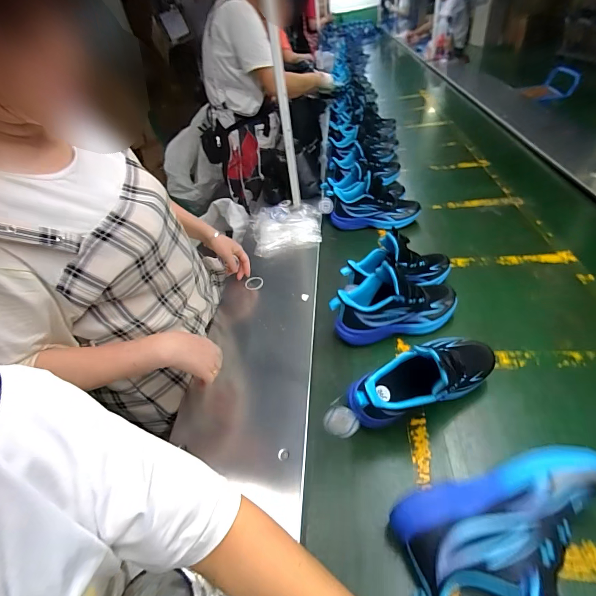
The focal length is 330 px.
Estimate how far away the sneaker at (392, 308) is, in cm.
67.9
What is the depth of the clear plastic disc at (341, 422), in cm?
49.2
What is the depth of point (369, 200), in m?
0.951
